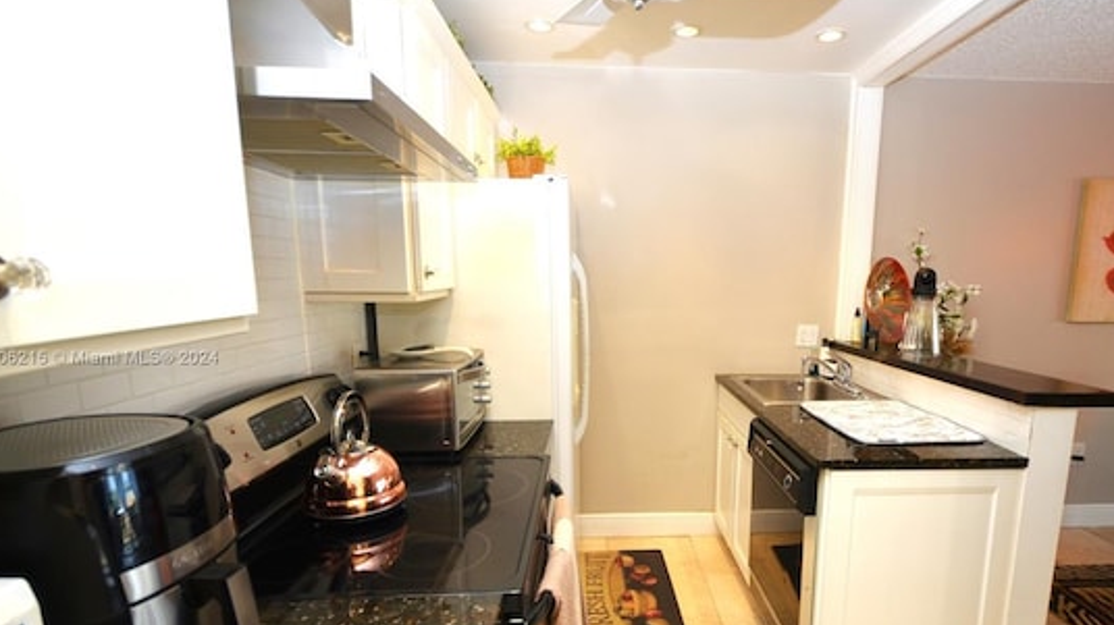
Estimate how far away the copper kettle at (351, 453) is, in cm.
124.0
